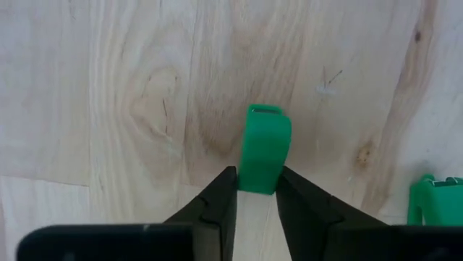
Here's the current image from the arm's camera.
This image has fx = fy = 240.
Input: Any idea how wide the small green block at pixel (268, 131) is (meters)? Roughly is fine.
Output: 0.02
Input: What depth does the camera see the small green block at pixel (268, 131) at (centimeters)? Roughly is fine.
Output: 9
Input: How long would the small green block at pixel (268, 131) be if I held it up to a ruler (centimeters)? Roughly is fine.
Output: 4
